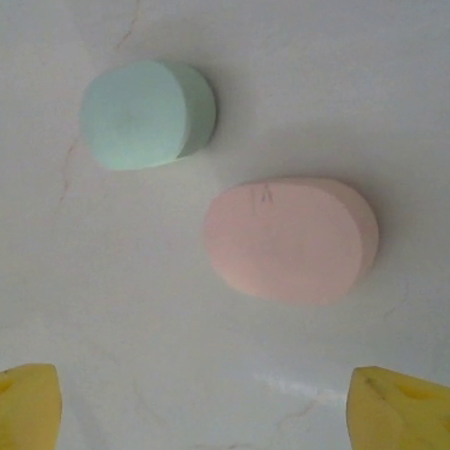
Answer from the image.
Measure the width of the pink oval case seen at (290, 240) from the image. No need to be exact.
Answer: 0.04 m.
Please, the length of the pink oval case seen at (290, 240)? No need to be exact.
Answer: 0.06 m.
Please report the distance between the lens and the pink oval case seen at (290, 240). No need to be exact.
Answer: 0.15 m.
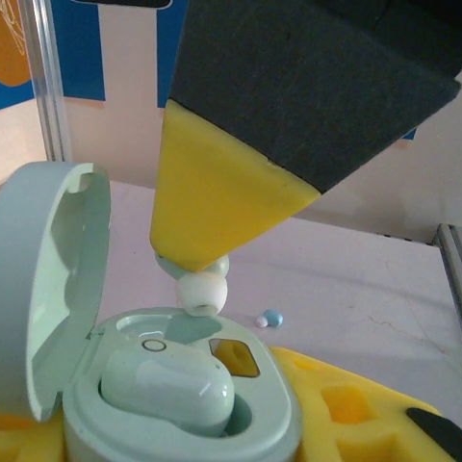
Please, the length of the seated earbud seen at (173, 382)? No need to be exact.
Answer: 0.02 m.
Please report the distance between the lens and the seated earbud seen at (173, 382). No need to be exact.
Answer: 0.06 m.
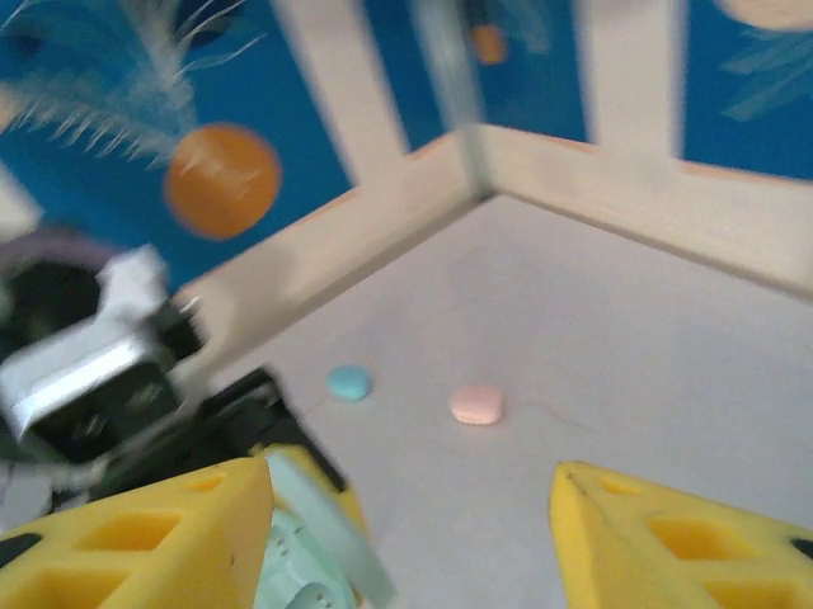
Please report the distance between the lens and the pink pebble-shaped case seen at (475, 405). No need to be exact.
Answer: 0.54 m.
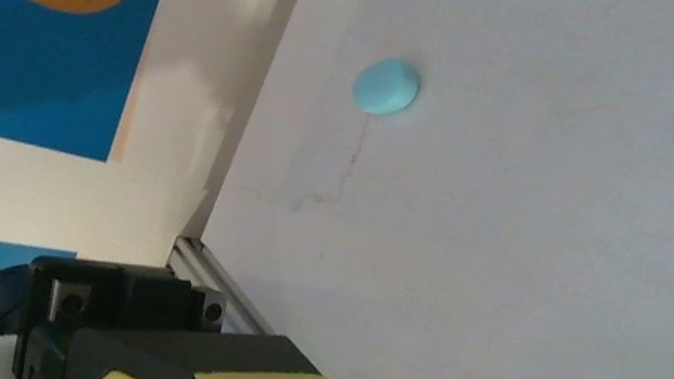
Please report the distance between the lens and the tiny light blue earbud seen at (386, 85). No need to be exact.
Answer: 0.49 m.
